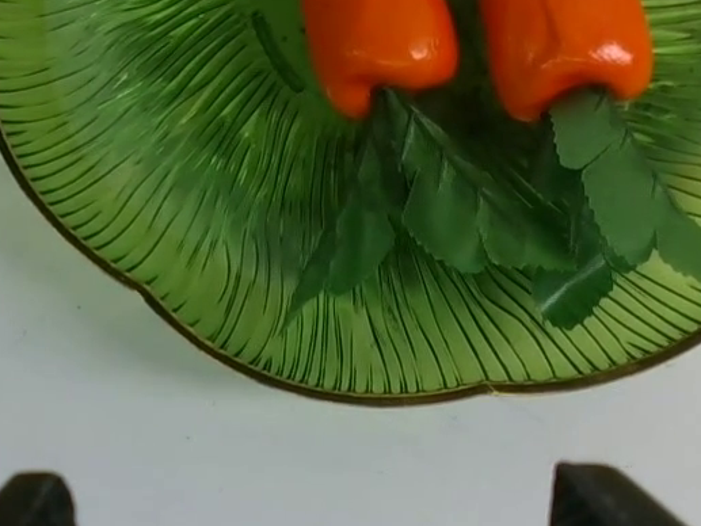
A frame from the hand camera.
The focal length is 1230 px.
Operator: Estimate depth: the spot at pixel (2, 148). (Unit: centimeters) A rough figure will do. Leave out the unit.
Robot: 32
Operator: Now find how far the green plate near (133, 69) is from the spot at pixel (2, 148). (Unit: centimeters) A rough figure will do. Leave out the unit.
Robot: 5
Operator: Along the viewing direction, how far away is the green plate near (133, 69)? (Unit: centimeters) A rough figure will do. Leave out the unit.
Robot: 35
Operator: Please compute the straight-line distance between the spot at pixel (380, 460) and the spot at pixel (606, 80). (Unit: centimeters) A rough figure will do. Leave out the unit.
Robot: 12
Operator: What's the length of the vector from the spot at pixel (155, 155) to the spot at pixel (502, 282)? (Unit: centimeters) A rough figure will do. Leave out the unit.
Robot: 10
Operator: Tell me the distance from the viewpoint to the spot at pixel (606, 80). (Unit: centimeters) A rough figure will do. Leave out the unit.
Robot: 31
